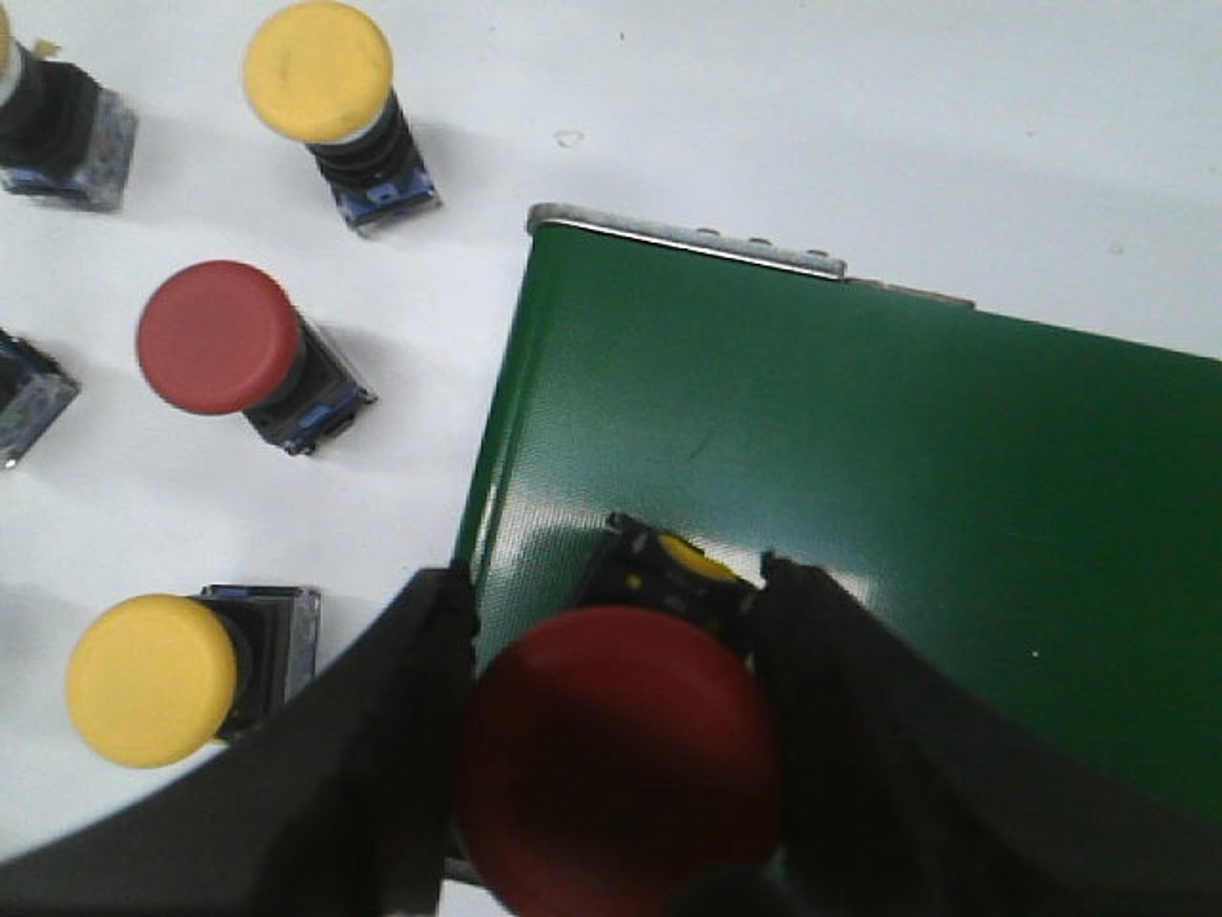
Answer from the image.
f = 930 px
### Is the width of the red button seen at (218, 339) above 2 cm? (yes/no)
yes

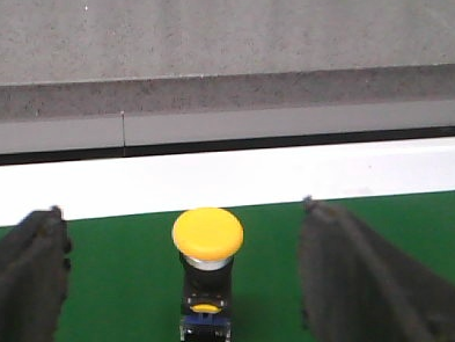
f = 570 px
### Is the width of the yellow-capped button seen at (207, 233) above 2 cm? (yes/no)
yes

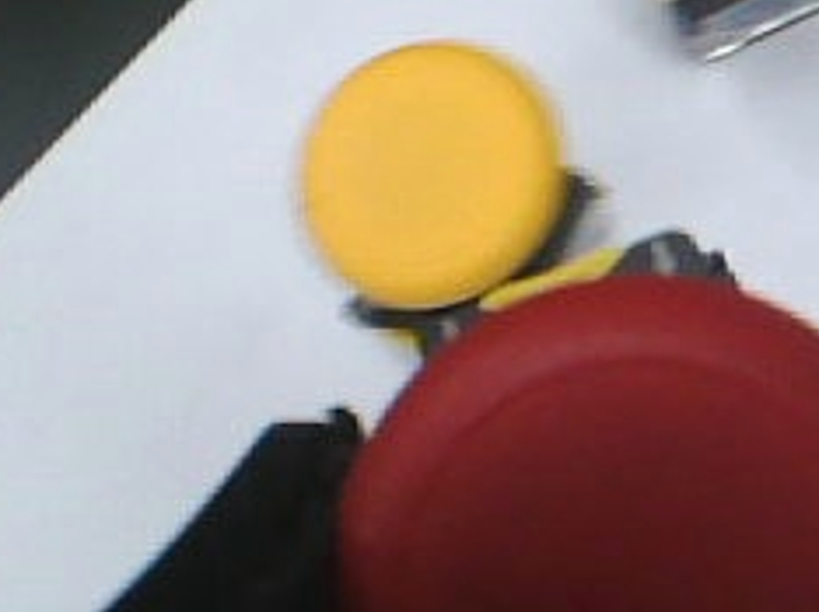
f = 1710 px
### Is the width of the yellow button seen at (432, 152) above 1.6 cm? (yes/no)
yes

